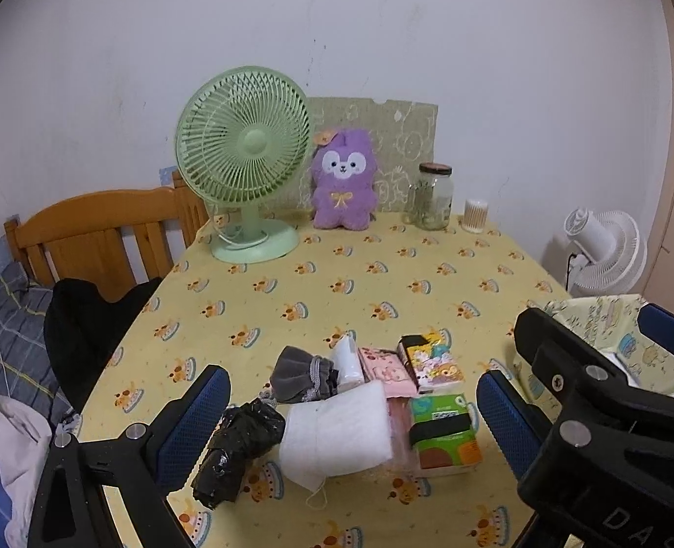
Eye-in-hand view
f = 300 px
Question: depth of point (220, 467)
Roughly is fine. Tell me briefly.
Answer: Depth: 175mm.

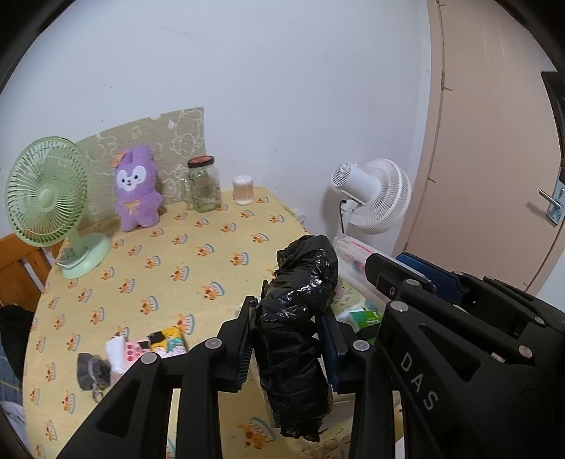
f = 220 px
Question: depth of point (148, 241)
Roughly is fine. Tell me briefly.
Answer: Depth: 448mm.

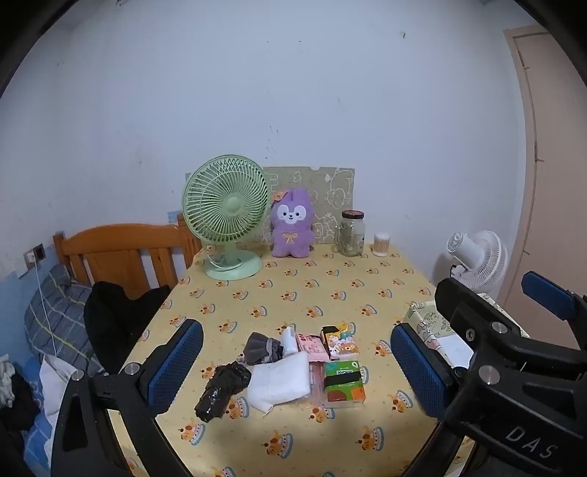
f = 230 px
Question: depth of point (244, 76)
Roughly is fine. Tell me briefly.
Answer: Depth: 572mm.

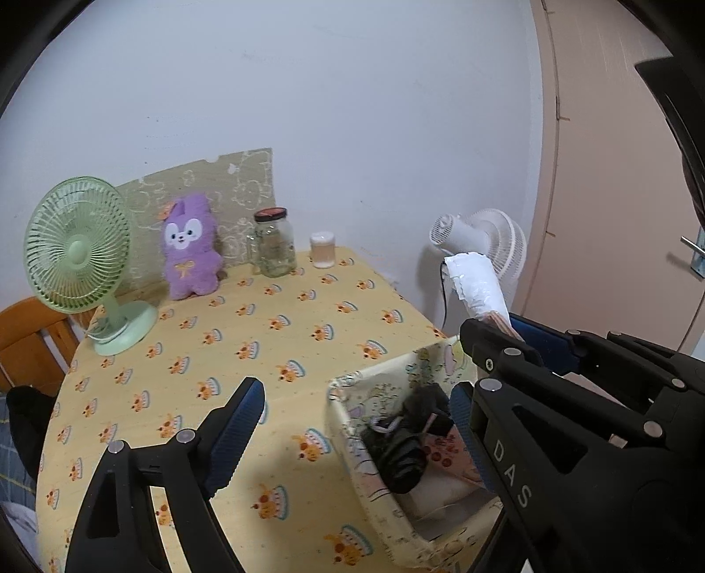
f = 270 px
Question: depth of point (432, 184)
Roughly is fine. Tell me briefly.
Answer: Depth: 751mm.

